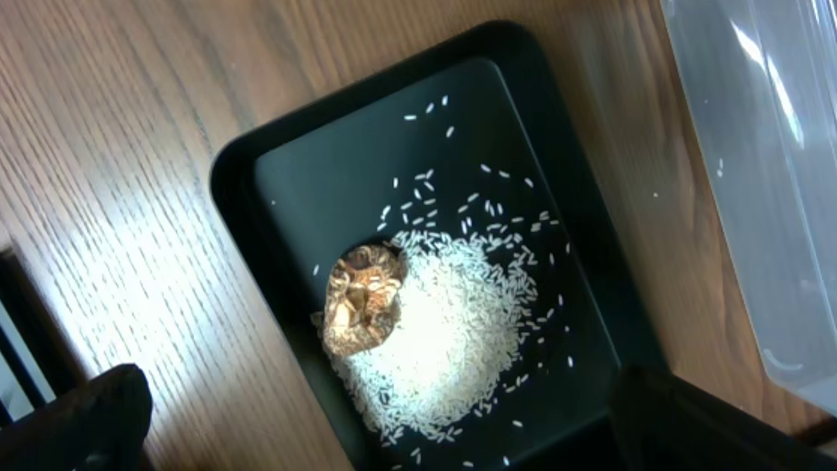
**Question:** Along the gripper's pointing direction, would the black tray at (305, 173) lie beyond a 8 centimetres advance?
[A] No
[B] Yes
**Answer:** [B]

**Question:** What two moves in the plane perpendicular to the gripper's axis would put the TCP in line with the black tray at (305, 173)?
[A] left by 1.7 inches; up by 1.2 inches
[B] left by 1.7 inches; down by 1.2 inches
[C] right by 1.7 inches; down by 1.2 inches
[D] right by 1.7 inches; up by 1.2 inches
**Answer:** [B]

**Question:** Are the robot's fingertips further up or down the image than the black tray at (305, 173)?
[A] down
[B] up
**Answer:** [A]

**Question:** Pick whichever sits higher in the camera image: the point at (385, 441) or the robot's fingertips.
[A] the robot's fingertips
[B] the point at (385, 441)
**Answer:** [A]

